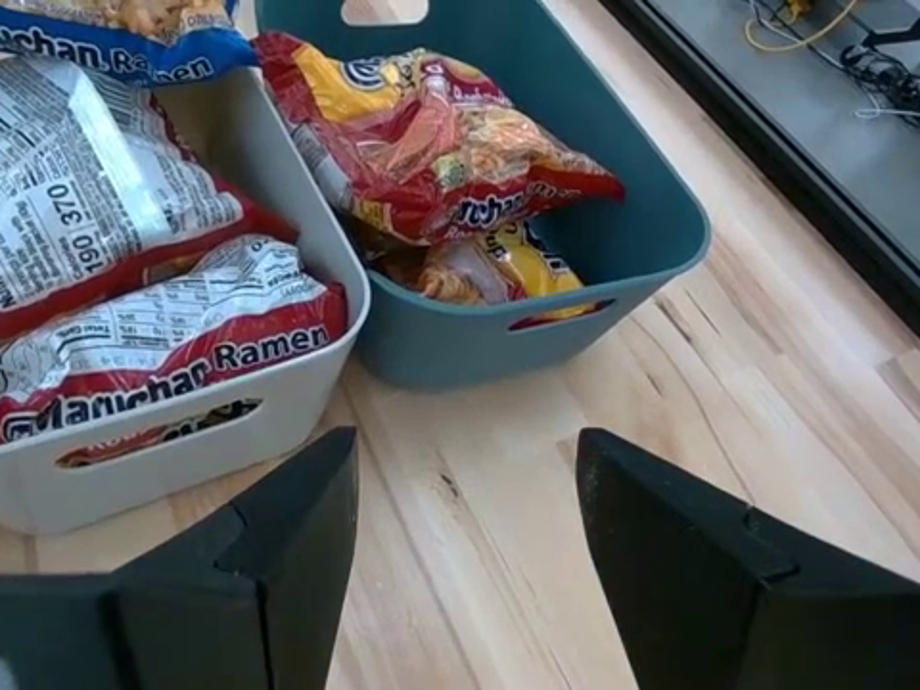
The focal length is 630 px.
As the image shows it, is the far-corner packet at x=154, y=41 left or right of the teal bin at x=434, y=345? left
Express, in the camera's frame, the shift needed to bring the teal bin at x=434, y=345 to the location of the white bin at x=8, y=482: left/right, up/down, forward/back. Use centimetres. left by 11.8 cm / down by 3.8 cm / back by 5.8 cm
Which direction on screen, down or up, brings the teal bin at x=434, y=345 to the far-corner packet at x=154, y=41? up
